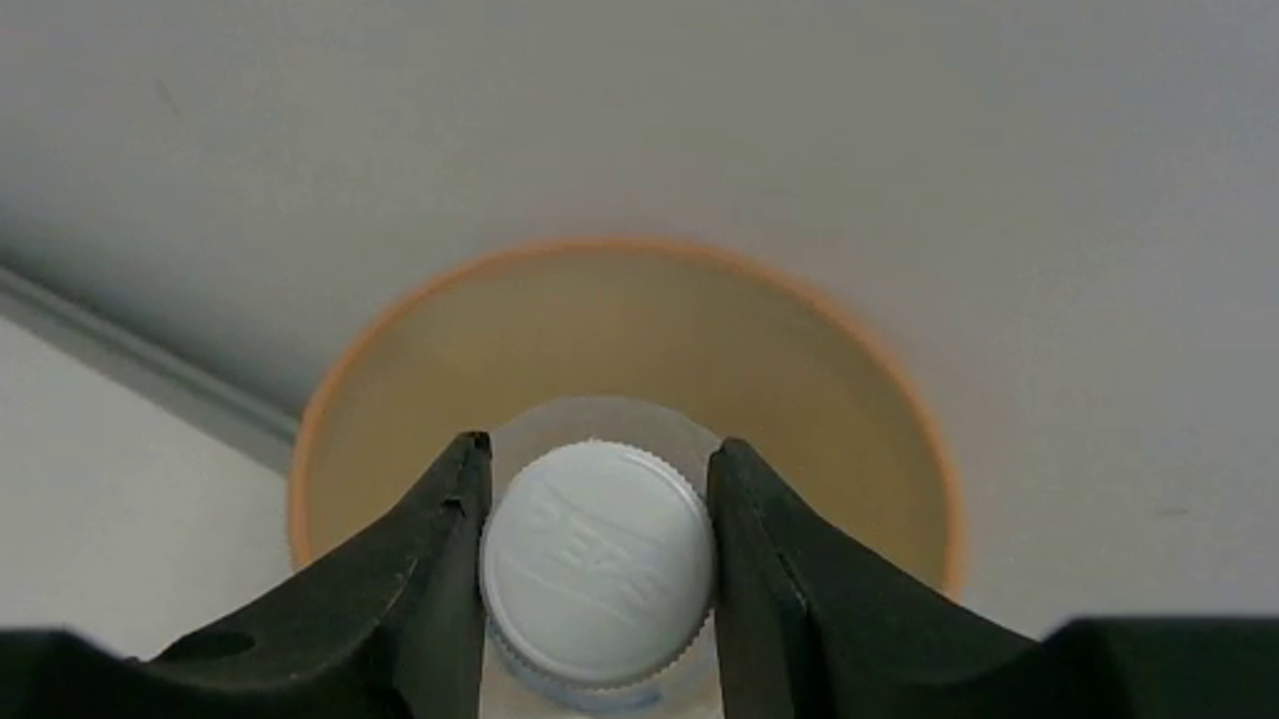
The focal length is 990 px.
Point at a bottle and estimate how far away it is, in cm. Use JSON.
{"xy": [598, 680], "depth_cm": 11.7}
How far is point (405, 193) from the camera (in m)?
0.513
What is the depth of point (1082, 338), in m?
0.382
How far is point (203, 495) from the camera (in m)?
0.612
